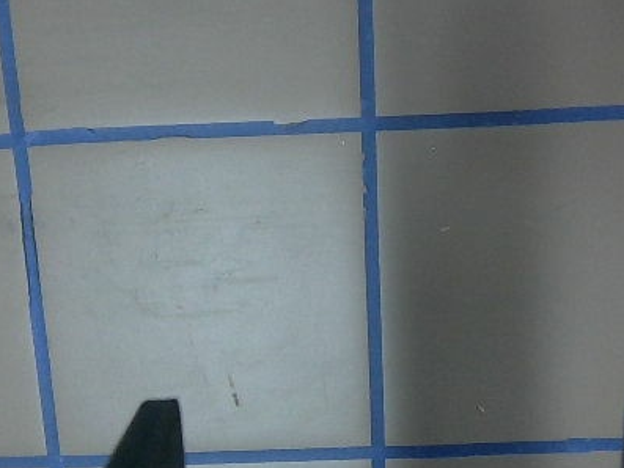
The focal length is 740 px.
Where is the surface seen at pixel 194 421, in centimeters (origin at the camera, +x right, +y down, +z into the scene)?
(-8.5, 13.7, 54.0)

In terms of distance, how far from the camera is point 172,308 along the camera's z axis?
1.722 feet

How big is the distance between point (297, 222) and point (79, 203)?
0.496 ft

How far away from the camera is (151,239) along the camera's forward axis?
51.7cm

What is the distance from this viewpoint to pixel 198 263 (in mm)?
518

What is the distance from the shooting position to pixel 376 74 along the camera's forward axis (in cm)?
48.6

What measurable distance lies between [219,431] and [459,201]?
24.0 centimetres

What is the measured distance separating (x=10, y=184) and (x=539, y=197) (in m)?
0.363

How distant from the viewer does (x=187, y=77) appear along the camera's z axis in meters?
0.495

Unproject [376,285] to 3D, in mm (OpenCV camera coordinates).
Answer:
(45, 36, 512)

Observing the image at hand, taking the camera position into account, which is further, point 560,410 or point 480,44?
point 560,410

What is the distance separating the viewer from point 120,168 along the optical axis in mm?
509

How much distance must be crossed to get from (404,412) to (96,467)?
0.758 ft

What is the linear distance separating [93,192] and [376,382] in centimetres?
23.8

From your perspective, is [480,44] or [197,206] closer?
[480,44]

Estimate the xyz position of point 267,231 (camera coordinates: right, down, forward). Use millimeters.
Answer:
(-30, -2, 510)

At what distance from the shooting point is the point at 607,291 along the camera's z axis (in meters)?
0.502

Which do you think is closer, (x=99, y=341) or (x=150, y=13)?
(x=150, y=13)

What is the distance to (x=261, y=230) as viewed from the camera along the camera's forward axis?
510mm

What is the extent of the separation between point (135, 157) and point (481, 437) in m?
0.315

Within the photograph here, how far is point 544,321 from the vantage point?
509 mm
